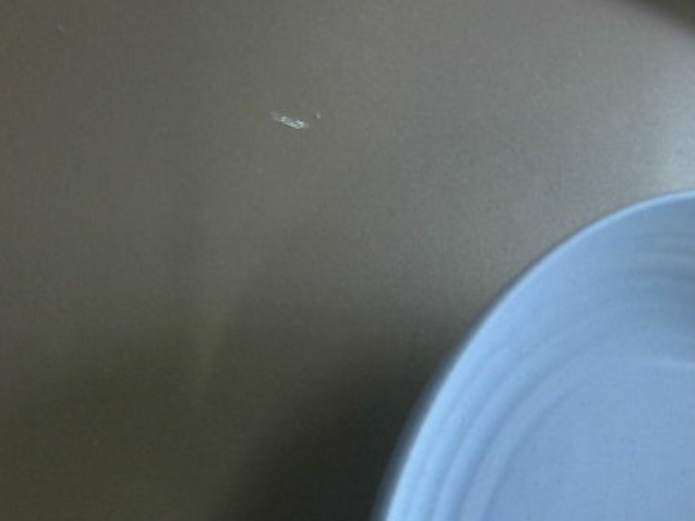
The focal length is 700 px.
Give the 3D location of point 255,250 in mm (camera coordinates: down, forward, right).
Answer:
(-3, 193, -26)

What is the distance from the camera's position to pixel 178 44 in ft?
0.628

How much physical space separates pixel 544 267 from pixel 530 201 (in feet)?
0.216

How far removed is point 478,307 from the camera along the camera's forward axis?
222 mm

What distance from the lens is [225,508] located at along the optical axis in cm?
17.9

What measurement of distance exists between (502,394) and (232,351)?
72mm

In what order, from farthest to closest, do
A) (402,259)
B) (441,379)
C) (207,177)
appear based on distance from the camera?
(402,259), (207,177), (441,379)

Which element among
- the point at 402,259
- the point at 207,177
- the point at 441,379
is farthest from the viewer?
the point at 402,259

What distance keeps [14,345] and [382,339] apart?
100mm

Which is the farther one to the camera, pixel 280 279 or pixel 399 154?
pixel 399 154

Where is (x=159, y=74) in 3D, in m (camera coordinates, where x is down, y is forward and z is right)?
(-0.050, 0.188, -0.051)

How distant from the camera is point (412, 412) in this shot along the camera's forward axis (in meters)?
0.188

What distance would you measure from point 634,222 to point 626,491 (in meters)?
0.082

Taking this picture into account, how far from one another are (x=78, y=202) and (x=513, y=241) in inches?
5.30

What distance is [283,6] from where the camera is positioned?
20.7 cm

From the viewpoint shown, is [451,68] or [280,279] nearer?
[280,279]

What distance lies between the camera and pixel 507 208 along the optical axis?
0.232 meters

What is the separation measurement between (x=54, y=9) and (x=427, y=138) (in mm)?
112

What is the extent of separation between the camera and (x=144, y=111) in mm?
184

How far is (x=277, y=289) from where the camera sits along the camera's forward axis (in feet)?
0.636

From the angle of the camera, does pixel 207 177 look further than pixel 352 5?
No

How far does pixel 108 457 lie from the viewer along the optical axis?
0.552 feet

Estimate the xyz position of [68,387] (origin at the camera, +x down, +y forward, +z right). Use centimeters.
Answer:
(3.1, 16.6, -6.9)
